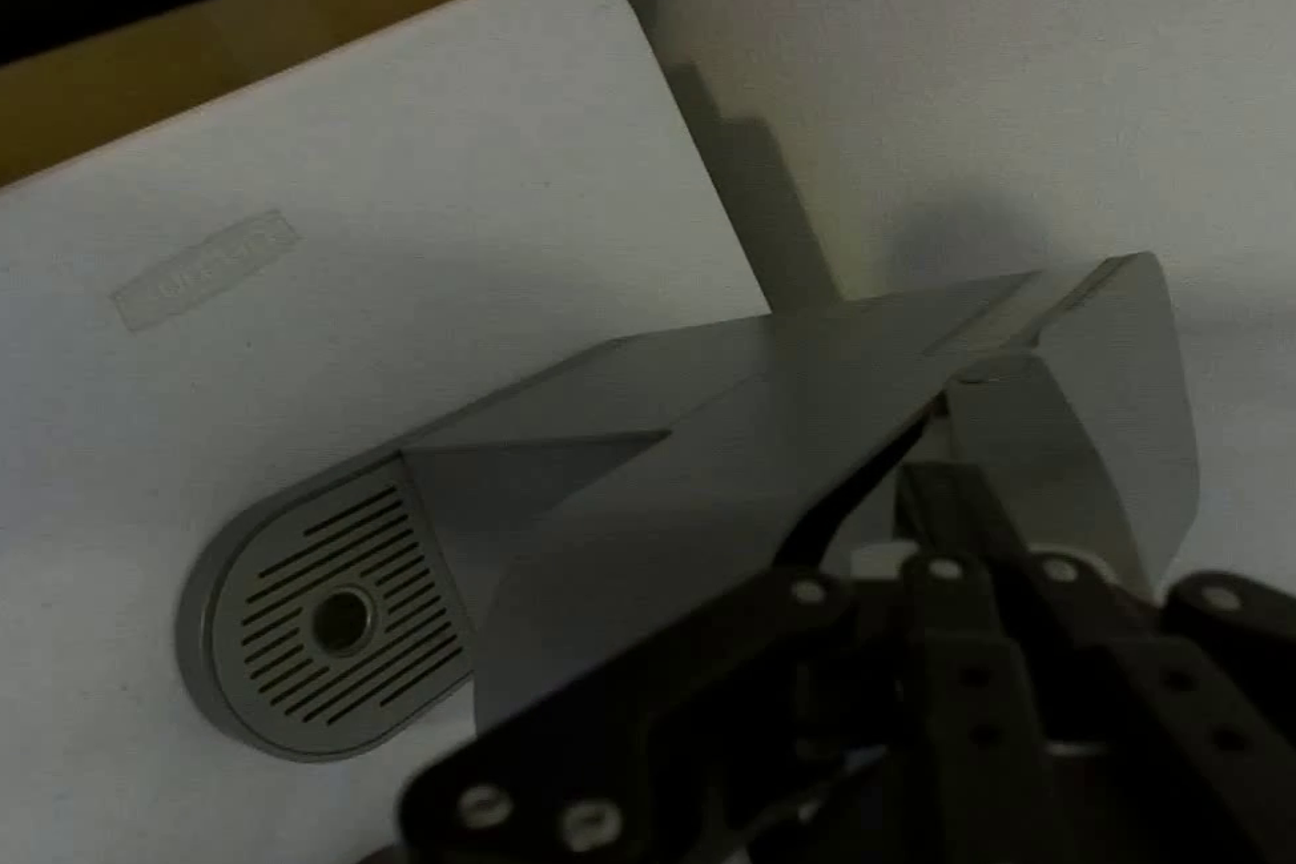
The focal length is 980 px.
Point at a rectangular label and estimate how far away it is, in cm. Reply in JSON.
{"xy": [240, 249], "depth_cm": 39.4}
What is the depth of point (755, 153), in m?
0.843
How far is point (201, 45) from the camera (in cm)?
41.0
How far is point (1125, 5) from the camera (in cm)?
63.0
